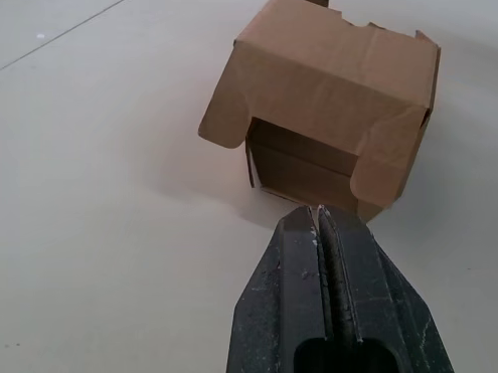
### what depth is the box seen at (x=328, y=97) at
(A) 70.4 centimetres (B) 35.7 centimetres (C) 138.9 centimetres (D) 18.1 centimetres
D

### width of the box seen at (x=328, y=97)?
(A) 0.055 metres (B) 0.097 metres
B

